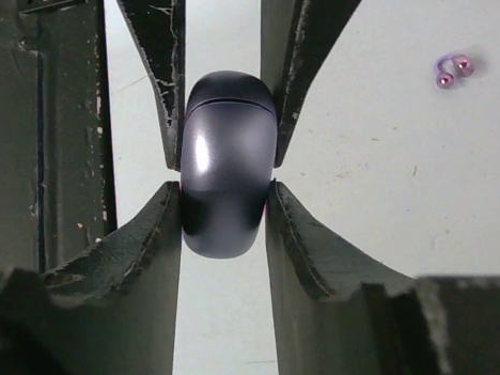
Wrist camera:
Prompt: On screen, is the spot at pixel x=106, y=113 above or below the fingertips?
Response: The spot at pixel x=106, y=113 appears above the fingertips in the photo.

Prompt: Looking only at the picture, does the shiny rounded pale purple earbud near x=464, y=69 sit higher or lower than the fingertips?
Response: The shiny rounded pale purple earbud near x=464, y=69 is higher in the picture.

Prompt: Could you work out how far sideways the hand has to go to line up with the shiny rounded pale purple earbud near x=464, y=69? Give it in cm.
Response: About 18 cm to the right.

